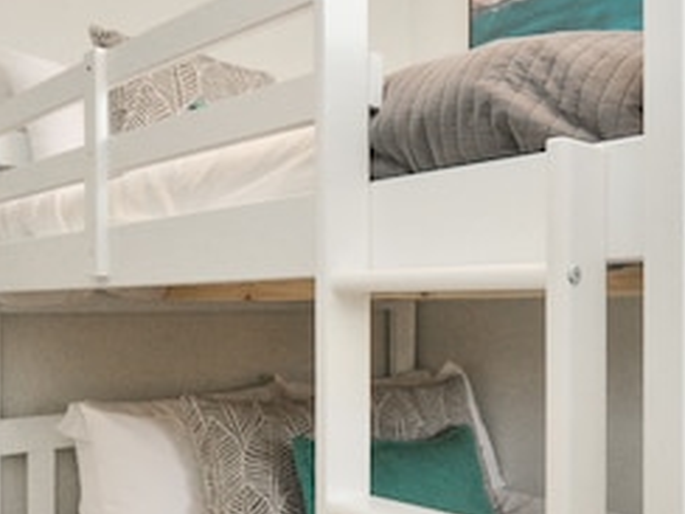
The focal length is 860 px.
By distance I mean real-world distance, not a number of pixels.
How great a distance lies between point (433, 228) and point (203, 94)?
1.23 m

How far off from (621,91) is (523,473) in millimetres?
1765

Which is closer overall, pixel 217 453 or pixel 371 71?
pixel 371 71

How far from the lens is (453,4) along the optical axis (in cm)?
281

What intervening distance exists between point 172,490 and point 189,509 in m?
0.05

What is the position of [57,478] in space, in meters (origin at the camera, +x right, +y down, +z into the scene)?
(-0.66, 0.54, 2.19)

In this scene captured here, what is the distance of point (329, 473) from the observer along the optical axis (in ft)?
3.16

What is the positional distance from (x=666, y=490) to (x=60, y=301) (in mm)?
1608

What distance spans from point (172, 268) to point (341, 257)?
39 centimetres

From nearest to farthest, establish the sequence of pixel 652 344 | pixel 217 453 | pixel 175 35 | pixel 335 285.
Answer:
pixel 652 344 < pixel 335 285 < pixel 175 35 < pixel 217 453

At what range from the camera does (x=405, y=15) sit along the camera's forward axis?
296cm

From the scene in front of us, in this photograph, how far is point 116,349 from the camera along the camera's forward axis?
7.44 ft

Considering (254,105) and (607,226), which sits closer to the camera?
(607,226)

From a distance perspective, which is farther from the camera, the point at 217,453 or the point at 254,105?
the point at 217,453

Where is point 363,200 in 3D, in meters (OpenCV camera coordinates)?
(0.03, -0.06, 1.02)

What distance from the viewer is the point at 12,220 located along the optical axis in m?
1.90

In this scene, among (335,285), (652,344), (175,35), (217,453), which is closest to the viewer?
(652,344)

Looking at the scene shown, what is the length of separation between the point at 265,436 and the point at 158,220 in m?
0.67

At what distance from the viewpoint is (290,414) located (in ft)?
6.61

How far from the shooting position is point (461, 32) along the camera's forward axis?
9.10 ft

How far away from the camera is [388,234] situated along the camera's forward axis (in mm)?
1010

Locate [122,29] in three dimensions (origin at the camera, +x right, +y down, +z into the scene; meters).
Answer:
(-0.52, -0.55, 2.32)

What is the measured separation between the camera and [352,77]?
1027 mm
